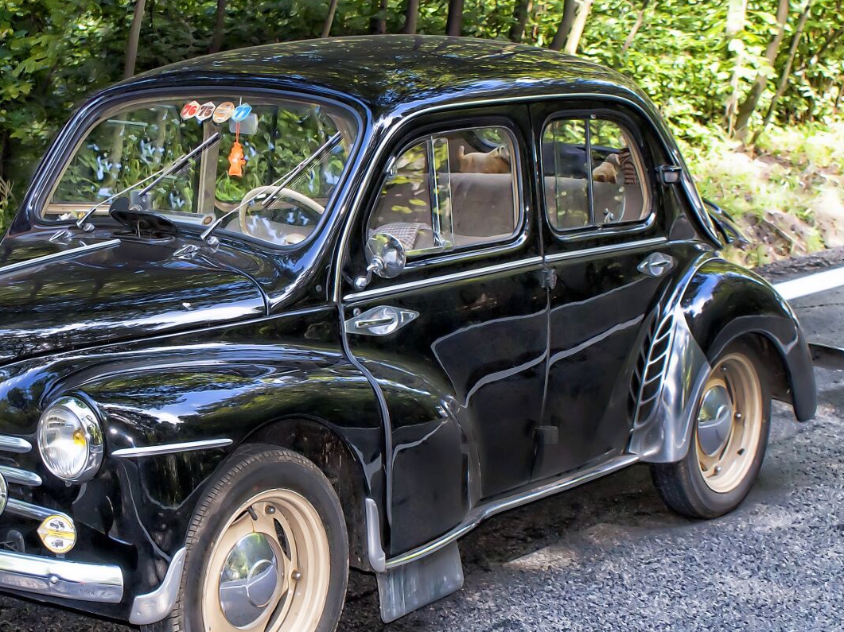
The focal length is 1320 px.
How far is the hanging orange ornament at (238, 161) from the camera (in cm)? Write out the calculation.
Edges: (238, 140), (236, 177)
Physical size ≈ 12.2 cm
Size in pixels = √((238 - 236)² + (177 - 140)²) = 37 px
Depth = focal length × physical size / size in pixels = 1320 × 12.2 / 37 = 435.2 cm
